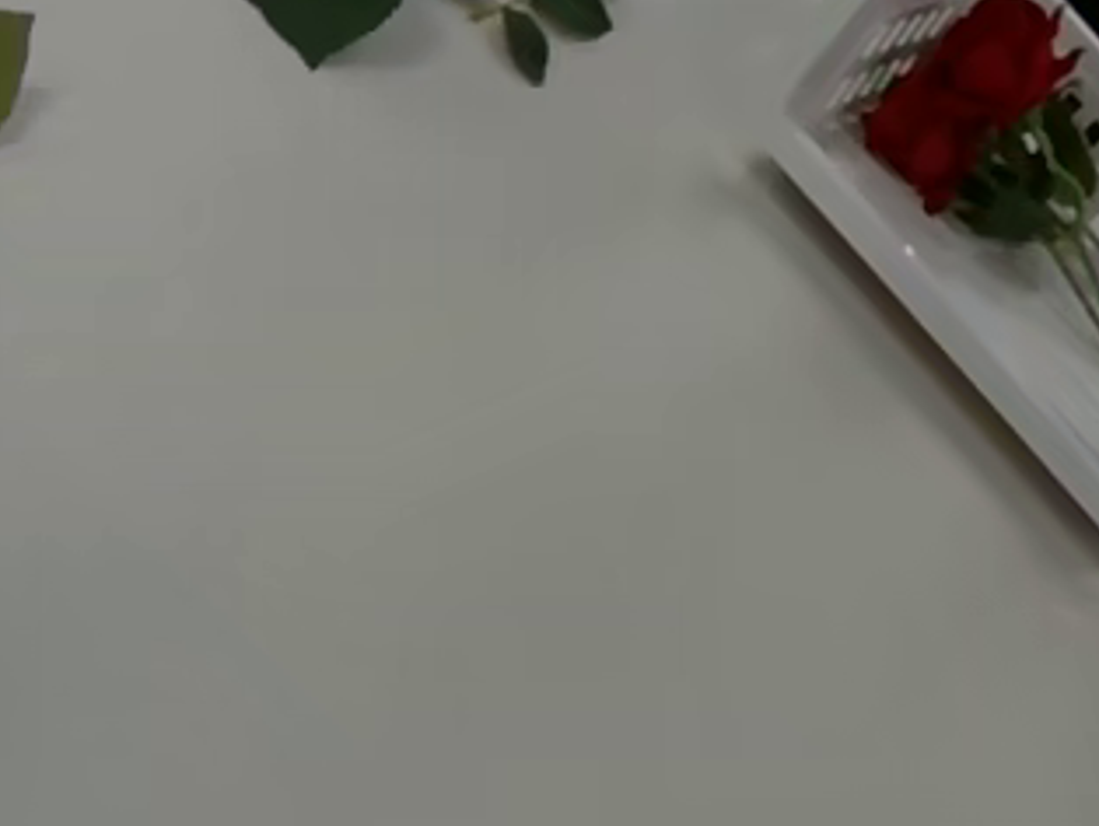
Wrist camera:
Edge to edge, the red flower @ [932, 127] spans 0.059 m.
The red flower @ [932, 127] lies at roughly 0.794 m from the camera.
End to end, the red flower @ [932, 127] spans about 0.120 m.
